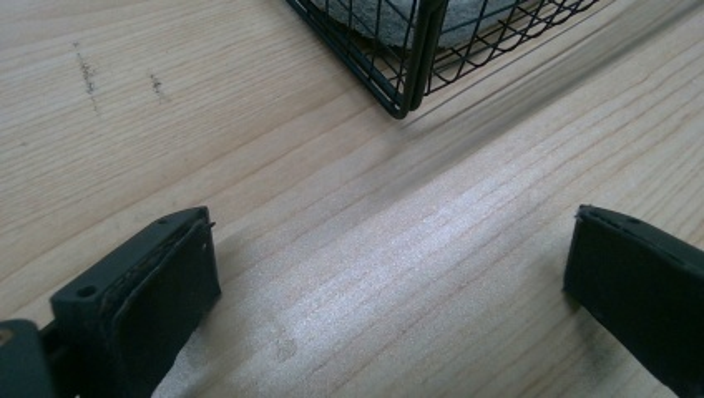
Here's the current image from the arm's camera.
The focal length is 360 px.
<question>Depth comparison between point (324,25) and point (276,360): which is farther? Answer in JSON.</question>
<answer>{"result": "point (324,25)"}</answer>
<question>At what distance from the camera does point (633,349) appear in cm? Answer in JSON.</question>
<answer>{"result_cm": 7.2}</answer>
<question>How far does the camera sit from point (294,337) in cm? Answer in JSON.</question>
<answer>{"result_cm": 9.0}</answer>
